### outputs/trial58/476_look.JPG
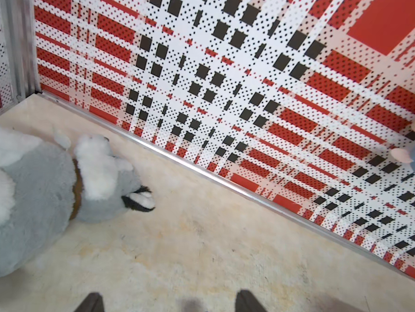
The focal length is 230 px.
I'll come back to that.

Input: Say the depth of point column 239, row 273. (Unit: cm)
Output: 38.4
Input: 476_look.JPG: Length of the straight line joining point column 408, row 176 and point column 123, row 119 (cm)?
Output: 58.3
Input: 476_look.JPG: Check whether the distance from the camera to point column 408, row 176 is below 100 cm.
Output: Yes
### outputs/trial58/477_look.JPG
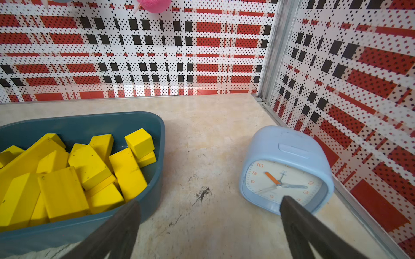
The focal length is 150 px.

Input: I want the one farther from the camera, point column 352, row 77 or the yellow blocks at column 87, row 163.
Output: point column 352, row 77
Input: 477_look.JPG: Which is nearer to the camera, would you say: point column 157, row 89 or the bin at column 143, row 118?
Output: bin at column 143, row 118
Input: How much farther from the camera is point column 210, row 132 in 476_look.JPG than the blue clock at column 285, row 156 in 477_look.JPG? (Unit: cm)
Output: 35.9
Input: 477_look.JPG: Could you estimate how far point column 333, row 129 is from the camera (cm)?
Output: 30.8
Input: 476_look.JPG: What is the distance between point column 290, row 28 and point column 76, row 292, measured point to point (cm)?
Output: 45.1
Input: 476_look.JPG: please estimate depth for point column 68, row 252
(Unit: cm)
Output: 27.4
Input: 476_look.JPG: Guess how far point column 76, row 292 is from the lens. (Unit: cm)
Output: 25.0
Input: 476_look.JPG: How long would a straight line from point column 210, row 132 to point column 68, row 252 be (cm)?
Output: 34.3
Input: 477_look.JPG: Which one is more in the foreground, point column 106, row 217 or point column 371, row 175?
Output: point column 106, row 217
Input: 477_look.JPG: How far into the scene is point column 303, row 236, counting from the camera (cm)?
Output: 7.8
